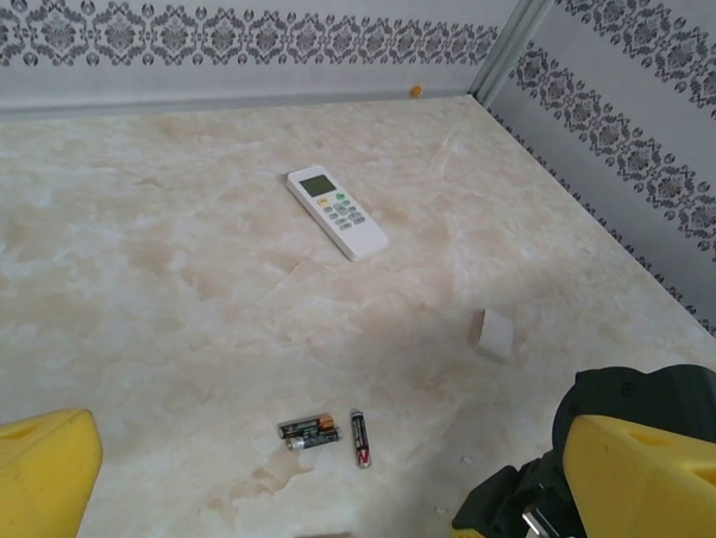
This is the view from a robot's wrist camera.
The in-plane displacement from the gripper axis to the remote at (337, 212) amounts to 0.005 m to the right and 0.101 m down.
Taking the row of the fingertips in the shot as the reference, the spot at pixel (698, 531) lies below it.
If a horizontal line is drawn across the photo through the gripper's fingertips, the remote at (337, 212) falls above it.
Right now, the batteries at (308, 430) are 0.282 m from the gripper tips.
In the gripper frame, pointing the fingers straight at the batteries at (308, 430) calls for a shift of 0.018 m to the left and 0.200 m down.
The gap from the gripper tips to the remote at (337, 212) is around 0.430 m.
